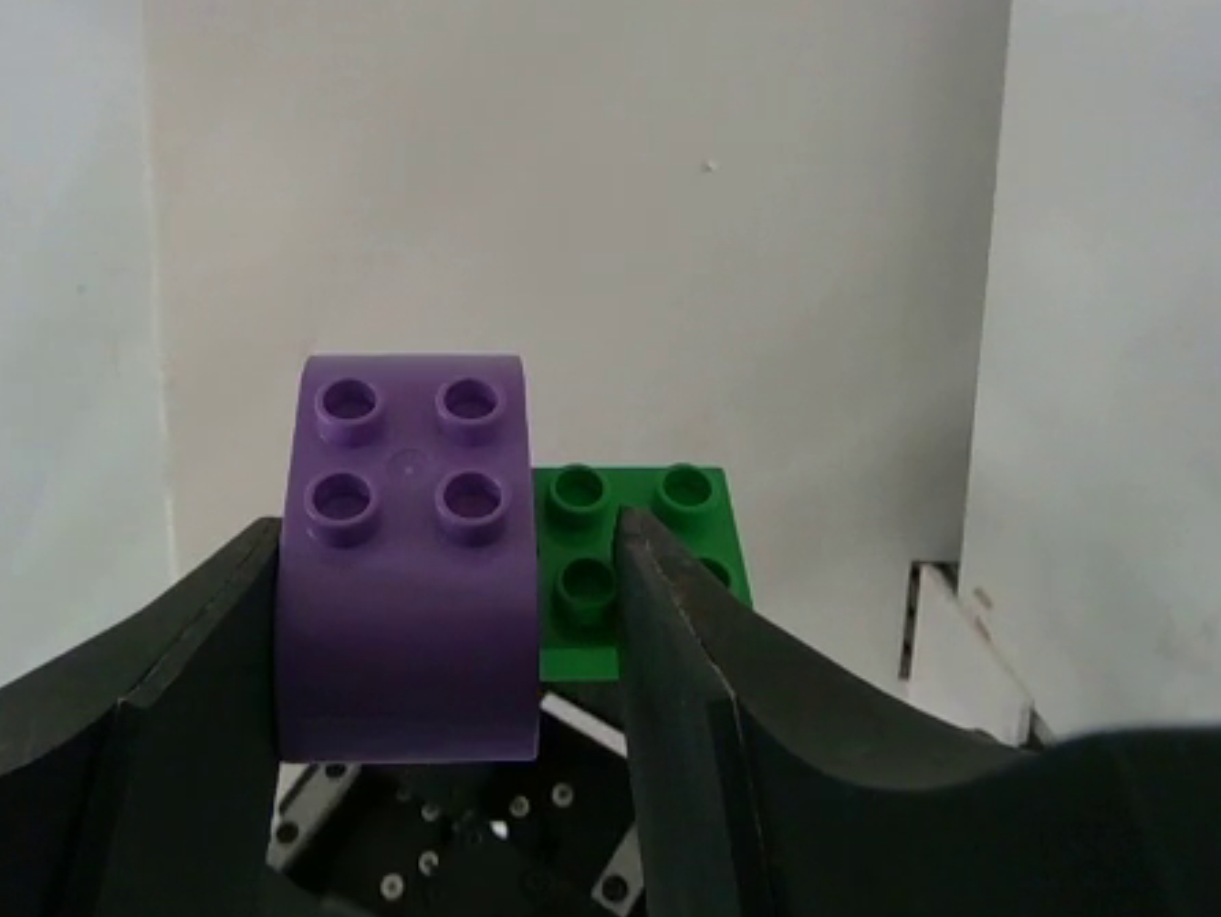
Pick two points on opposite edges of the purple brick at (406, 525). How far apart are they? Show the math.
Physical span ≈ 5.7 cm
Endpoints: (406, 357), (406, 762)
Span in the image = 762 - 357 = 405 px
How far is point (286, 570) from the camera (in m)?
0.128
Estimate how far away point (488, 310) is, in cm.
74.5
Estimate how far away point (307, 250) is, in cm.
74.1
